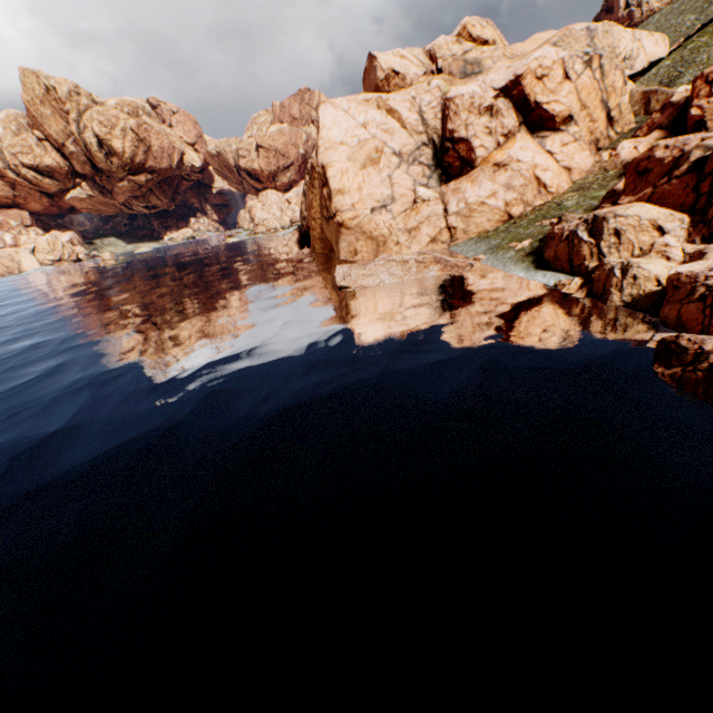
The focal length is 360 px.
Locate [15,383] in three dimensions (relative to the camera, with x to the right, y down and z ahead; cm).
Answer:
(-2231, 178, 2330)

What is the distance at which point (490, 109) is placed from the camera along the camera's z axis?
1805 inches

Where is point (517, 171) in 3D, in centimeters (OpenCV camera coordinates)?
(1932, -2226, 4278)

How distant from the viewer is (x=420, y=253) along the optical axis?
108ft

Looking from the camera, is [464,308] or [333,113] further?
[333,113]

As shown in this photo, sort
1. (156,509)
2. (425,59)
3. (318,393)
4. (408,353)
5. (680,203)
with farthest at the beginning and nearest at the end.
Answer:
(425,59)
(680,203)
(408,353)
(318,393)
(156,509)

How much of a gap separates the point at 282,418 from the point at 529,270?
2405 cm

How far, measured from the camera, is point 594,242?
78.9 ft

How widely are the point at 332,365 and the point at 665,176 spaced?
26058 mm

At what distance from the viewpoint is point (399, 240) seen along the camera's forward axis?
1752 inches

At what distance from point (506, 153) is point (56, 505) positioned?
53104 mm

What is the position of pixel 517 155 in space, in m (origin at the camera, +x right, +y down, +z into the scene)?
(19.85, -24.80, 43.97)

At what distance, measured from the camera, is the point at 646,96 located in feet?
173

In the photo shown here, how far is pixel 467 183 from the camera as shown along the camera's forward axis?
45.5 m

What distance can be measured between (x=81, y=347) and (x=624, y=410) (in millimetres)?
35299

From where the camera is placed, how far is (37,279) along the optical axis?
79750mm

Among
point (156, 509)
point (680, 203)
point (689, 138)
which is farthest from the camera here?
point (689, 138)

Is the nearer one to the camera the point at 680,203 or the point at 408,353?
the point at 408,353

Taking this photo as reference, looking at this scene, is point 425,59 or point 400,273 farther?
point 425,59

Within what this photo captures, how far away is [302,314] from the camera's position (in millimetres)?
27859

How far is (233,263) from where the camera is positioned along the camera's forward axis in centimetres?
5806

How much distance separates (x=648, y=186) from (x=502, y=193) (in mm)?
18274

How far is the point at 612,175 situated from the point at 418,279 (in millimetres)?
28242
